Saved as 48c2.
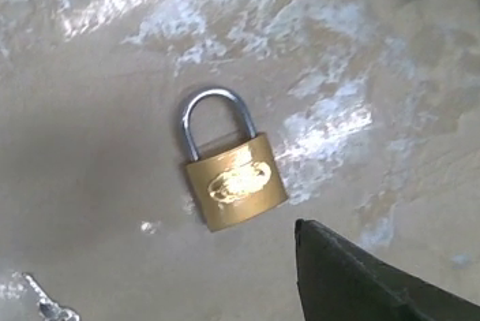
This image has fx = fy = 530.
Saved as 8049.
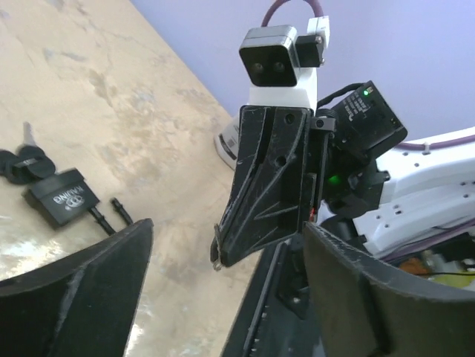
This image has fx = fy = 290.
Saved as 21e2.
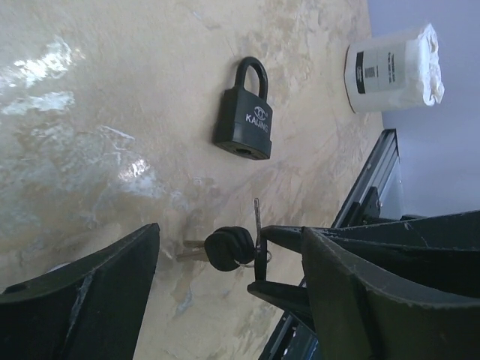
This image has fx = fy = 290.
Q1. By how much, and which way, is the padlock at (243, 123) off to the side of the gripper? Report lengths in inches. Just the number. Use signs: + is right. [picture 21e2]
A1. 0.3

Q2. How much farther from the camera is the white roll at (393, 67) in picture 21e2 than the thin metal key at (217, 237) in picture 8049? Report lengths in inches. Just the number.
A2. 8.5

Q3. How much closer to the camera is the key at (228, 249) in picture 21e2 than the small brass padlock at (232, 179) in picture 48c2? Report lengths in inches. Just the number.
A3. 1.5

